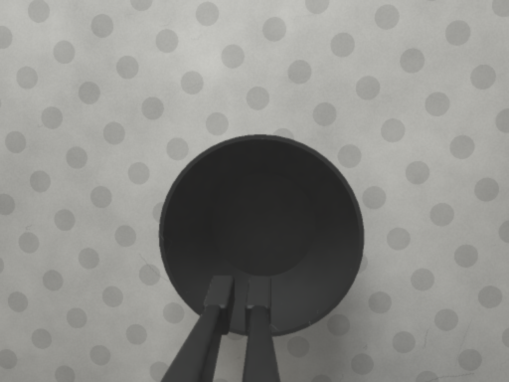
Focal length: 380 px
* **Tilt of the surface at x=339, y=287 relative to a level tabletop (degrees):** 75
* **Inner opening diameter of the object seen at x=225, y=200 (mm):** 84
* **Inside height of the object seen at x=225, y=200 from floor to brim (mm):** 31
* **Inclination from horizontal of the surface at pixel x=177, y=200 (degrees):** 73
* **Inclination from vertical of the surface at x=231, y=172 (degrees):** 34
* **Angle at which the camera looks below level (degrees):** 83
